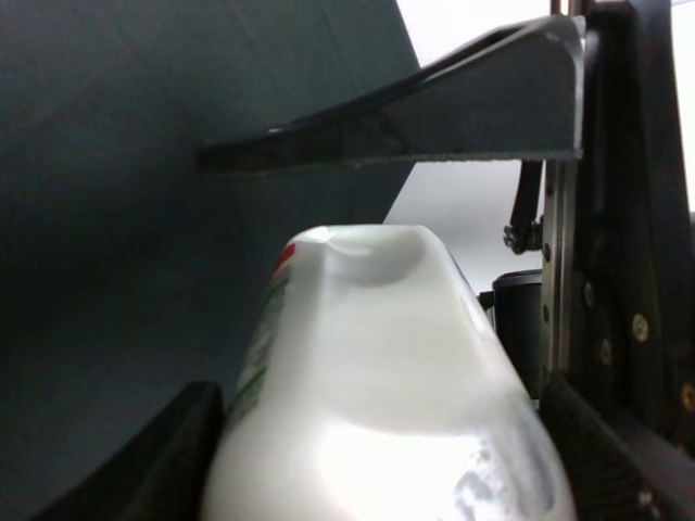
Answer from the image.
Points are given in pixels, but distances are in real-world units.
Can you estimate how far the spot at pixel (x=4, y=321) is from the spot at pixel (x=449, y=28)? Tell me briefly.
Straight line: 57.0 cm.
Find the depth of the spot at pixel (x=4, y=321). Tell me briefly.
Looks like 24.7 cm.
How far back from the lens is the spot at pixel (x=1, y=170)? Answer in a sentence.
Its depth is about 24.6 cm.
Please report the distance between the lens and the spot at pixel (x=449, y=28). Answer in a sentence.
Its depth is about 69.4 cm.
